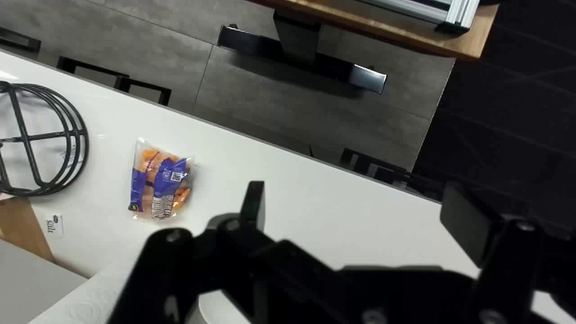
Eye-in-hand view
Along the viewing direction, how far away is the spot at pixel (110, 99) (cm)?

48 cm

Can you measure the spot at pixel (296, 78) to the spot at pixel (110, 99) (cm)?

93 cm

At what distance from the camera does the spot at pixel (296, 78) appear (cm)?

133 cm

Is the distance from the camera to the spot at pixel (281, 187) greater than the distance to the spot at pixel (372, 41)? Return a boolean.

false

Taking depth into account, what's the distance between the spot at pixel (424, 163) and the spot at pixel (281, 187) (cm)?

103 cm

From the camera, how far is the spot at pixel (238, 160) (cm)?

49 cm

